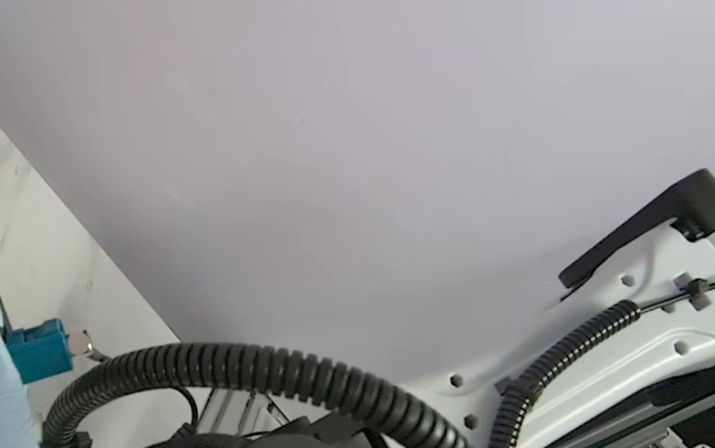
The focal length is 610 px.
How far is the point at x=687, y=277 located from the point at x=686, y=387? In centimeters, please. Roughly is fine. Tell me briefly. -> A string stretched from the point at x=687, y=277 to the point at x=686, y=387 would measure 7cm.
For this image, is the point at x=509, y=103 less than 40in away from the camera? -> Yes.
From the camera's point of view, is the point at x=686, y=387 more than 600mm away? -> No.
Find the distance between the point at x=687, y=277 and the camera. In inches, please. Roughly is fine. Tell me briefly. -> The point at x=687, y=277 has a depth from the camera of 14in.
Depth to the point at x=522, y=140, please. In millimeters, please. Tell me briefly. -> The distance from the camera to the point at x=522, y=140 is 695mm.
